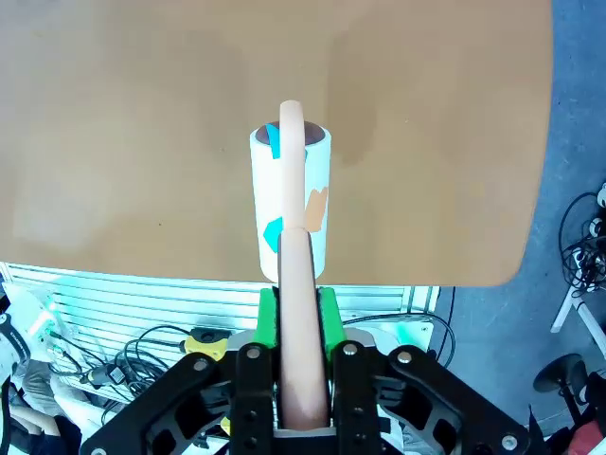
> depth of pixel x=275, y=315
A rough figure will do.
About 14 centimetres from the camera.
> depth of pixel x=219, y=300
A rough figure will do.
About 54 centimetres from the camera.
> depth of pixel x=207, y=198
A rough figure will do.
About 40 centimetres from the camera.
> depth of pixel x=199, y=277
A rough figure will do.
About 45 centimetres from the camera.
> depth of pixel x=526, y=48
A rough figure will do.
About 27 centimetres from the camera.
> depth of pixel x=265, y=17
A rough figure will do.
About 30 centimetres from the camera.
